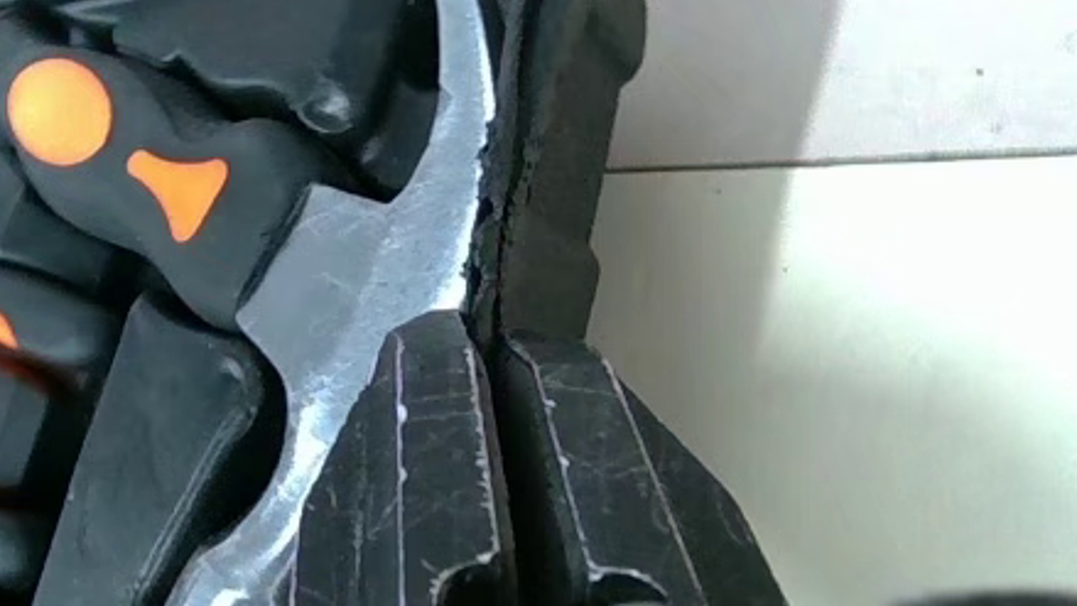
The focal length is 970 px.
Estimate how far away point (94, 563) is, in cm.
13.3
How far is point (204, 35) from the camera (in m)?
0.157
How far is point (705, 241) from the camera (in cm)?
14.0
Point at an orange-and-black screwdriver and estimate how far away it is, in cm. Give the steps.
Pixel: (123, 148)
Edges: (84, 230), (180, 82)
Size in the image = √((180 - 84)² + (230 - 82)²) = 176 px
Actual size ≈ 2.8 cm
Depth = focal length × actual size / size in the image = 970 × 2.8 / 176 = 15.4 cm
